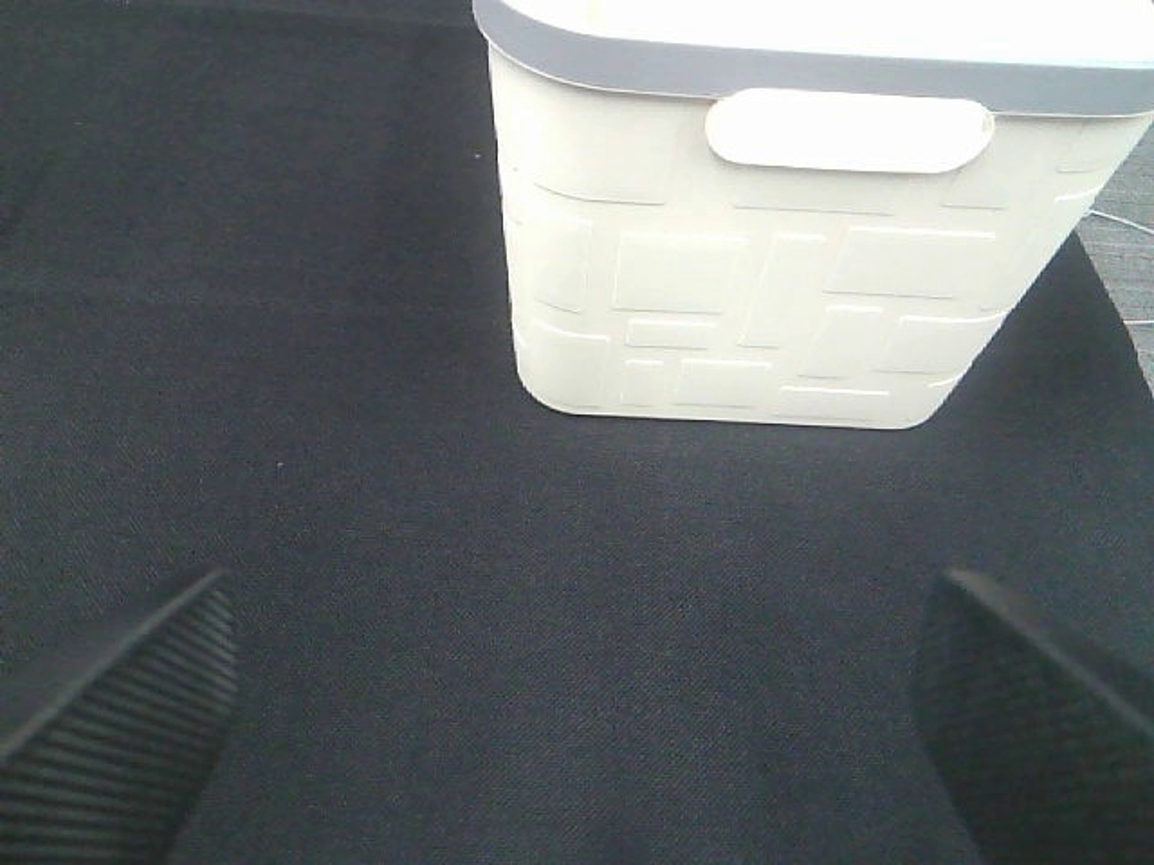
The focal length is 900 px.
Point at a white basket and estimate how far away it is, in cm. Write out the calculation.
Location: (796, 273)
Edges: (503, 214), (1084, 214)
Size in pixels = 1084 - 503 = 581 px
Real size ≈ 20.5 cm
Depth = focal length * real size / size in pixels = 900 * 20.5 / 581 = 31.8 cm
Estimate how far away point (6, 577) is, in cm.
35.4
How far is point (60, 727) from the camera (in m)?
0.08
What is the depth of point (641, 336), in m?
0.37
